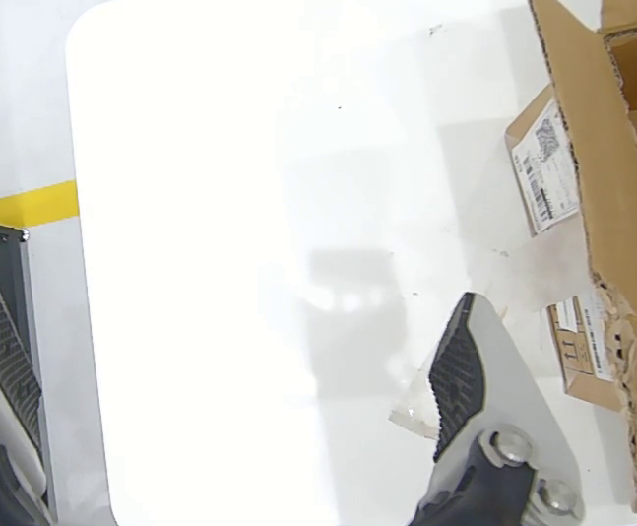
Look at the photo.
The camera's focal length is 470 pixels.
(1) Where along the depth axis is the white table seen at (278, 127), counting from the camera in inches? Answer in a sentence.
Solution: The estimated depth of the white table seen at (278, 127) from the camera is 18.8 inches.
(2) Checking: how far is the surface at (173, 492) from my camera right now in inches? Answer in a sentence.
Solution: The surface at (173, 492) is at a depth of 17.3 inches.
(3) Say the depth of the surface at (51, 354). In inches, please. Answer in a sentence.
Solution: The distance between the camera and the surface at (51, 354) comes out to 41.8 inches.
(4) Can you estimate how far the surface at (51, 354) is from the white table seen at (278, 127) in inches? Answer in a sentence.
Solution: The distance from the white table seen at (278, 127) to the surface at (51, 354) is 36.4 inches.
